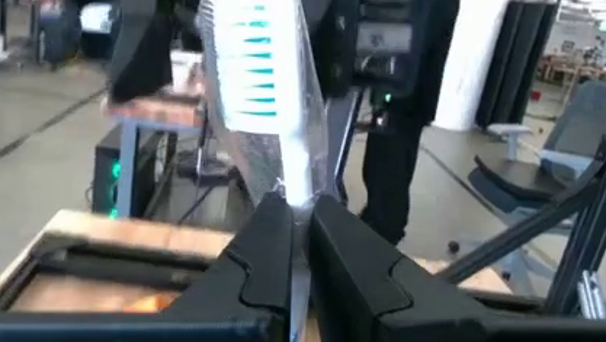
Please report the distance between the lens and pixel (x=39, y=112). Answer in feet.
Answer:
13.0
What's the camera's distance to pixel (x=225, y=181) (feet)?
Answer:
9.3
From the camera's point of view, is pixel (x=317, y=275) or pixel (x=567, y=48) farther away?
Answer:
pixel (x=567, y=48)
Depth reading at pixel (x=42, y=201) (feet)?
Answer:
8.2
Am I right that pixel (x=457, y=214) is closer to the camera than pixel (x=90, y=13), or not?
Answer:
Nope
